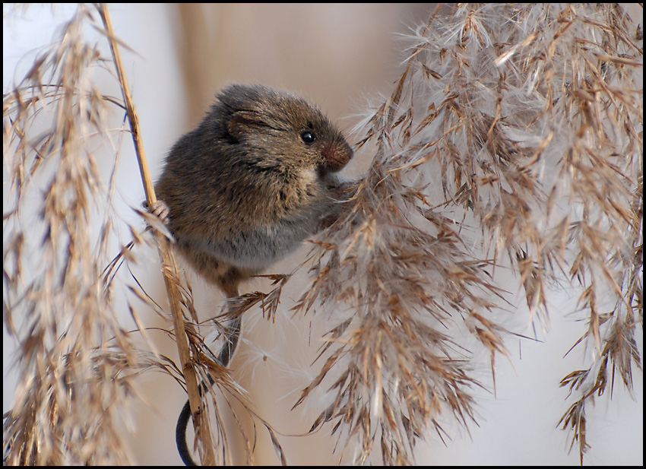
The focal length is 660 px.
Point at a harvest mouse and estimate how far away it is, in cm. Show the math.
Location: (249, 191)
Edge pixels: (179, 452), (286, 93)
Apparent size = √((286 − 179)² + (452 − 93)²) = 375 px
True size ≈ 7.6 cm
Depth = focal length × true size ÷ apparent size = 660 × 7.6 ÷ 375 = 13.4 cm
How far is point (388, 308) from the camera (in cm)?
10.3
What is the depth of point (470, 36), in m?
0.120
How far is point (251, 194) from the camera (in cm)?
13.1
